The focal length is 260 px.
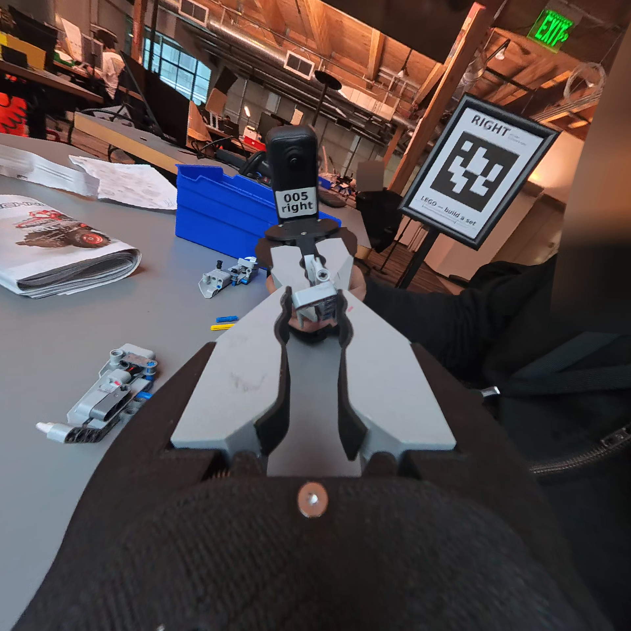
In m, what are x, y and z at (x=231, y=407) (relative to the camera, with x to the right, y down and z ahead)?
(-0.023, 0.025, 0.072)

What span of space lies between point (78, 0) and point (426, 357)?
25.809ft

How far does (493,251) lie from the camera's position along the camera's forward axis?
4.833 metres

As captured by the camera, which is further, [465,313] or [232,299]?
[465,313]

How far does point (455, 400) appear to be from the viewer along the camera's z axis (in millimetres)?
74

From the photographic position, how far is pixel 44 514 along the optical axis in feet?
0.379

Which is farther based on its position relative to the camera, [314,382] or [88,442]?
[314,382]

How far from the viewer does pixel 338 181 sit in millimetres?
3676

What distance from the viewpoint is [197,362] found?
8.6 cm

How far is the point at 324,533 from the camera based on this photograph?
46 millimetres

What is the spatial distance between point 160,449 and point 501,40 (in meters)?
5.471

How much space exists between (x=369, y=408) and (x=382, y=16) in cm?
460.3

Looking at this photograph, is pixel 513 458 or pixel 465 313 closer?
pixel 513 458

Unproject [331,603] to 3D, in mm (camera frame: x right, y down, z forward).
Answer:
(2, 42, 39)

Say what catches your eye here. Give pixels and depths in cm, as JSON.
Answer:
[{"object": "blue bin", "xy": [218, 211], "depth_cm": 39.4}, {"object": "framed sign", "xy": [478, 177], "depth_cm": 68.8}, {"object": "instruction booklet", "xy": [64, 252], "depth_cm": 23.3}, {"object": "grey table", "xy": [102, 324], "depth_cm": 21.5}, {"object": "grey lego subassembly", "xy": [102, 392], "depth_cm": 15.3}]

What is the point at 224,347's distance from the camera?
92 mm

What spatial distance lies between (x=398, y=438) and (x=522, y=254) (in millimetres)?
6215

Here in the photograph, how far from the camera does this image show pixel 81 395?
163 mm
